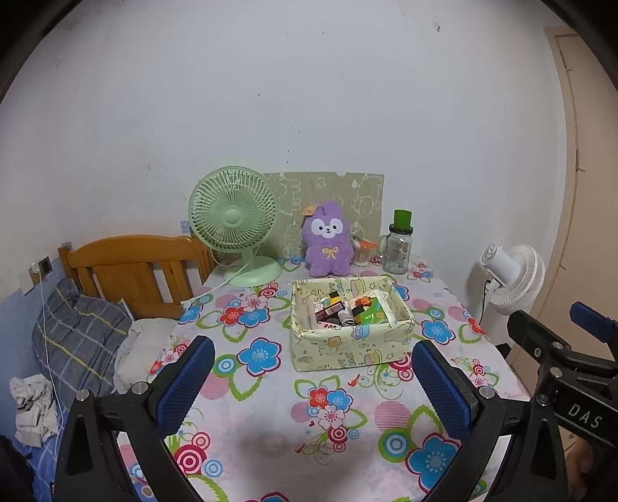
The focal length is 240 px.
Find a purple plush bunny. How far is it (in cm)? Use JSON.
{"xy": [325, 232], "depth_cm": 67.3}
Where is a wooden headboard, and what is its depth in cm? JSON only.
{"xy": [121, 262], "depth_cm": 74.8}
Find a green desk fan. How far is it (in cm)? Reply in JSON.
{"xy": [232, 204], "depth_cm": 50.0}
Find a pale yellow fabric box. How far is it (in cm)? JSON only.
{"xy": [344, 346], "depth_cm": 35.1}
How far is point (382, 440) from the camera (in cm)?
26.2
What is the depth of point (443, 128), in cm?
61.1
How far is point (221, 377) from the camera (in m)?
0.368
